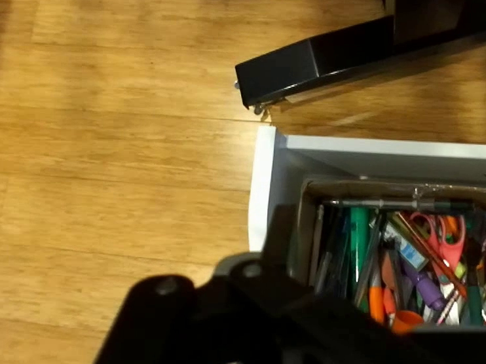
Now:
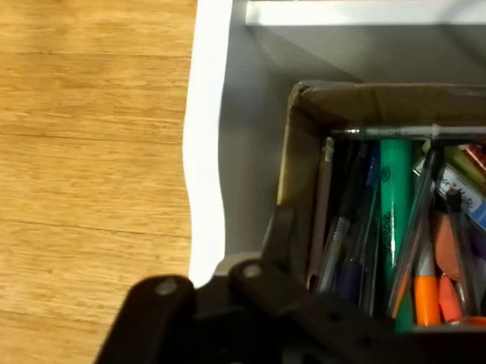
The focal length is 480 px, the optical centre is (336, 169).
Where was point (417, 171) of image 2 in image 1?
[371, 225]
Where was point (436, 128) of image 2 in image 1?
[381, 202]
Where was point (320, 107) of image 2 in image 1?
[317, 190]
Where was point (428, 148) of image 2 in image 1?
[377, 213]
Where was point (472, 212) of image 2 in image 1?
[401, 249]
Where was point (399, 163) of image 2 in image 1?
[361, 220]
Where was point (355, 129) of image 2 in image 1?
[336, 201]
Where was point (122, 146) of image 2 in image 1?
[143, 188]
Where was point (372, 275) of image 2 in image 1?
[344, 286]
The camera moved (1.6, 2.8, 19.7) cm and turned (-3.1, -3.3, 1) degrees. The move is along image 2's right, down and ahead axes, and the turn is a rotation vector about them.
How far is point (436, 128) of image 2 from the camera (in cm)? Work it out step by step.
Match in image 1: (381, 202)
Lens distortion: small
Corrected for the turn = (381, 202) rotated by (3.1, 3.3, -1) degrees = (409, 175)
Disparity in y = 175 - 128 = 47 px
Pixels from centre = 175 - 169 = 6 px
Depth = (focal length * move down - pixels from centre * move ahead) / disparity = (480 * 2.8 - 6 * 19.7) / 47 = (1344 - 118.2) / 47 = 1225.8 / 47 = 26.1 cm
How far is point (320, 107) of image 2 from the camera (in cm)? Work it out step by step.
Match in image 1: (317, 190)
Lens distortion: small
Corrected for the turn = (317, 190) rotated by (3.1, 3.3, -1) degrees = (345, 164)
Disparity in y = 164 - 107 = 57 px
Pixels from centre = 164 - 169 = -5 px
Depth = (focal length * move down - pixels from centre * move ahead) / disparity = (480 * 2.8 - (-5) * 19.7) / 57 = (1344 - (-98.5)) / 57 = 1442.5 / 57 = 25.3 cm
